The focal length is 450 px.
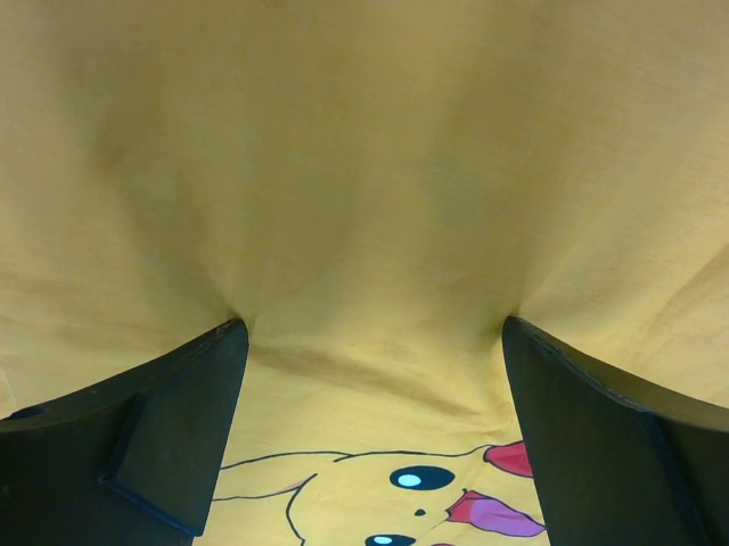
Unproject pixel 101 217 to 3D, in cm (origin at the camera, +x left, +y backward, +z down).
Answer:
(7.2, -11.8, -1.5)

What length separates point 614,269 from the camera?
127mm

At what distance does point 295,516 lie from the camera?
0.235m

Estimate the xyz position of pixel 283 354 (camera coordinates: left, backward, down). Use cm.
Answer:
(3.0, -15.2, 2.8)

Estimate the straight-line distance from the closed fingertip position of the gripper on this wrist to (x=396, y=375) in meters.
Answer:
0.021

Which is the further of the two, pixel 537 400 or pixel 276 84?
pixel 537 400

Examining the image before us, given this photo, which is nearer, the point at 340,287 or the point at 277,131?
the point at 277,131

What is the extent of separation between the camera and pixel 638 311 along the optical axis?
138 mm

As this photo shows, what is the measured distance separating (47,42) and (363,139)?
0.226 feet

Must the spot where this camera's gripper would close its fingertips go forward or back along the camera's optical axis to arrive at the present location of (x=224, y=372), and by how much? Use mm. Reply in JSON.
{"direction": "back", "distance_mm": 21}

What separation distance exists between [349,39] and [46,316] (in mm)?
129

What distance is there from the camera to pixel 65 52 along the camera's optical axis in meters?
0.092

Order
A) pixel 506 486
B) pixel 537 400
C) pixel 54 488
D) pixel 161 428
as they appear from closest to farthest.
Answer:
pixel 54 488 < pixel 161 428 < pixel 537 400 < pixel 506 486

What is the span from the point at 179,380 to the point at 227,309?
0.042 m

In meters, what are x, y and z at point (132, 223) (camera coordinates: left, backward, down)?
(0.064, -0.119, -0.014)

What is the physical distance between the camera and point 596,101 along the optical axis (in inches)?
3.83

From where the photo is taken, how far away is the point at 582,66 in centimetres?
9.3

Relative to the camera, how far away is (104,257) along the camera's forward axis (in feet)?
0.415

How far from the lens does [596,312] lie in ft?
0.453

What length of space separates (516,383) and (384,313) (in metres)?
0.045

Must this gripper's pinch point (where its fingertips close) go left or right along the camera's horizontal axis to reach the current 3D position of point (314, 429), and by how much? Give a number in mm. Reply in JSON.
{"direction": "left", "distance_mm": 24}

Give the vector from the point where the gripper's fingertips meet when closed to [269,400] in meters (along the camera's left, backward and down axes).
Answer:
(0.039, -0.020, 0.029)

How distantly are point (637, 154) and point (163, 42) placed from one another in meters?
0.109

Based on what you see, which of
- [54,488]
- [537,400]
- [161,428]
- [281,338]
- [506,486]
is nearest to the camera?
[54,488]

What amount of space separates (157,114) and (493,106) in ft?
0.249

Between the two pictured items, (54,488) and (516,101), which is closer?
(54,488)

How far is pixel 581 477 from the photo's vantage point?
0.302 feet
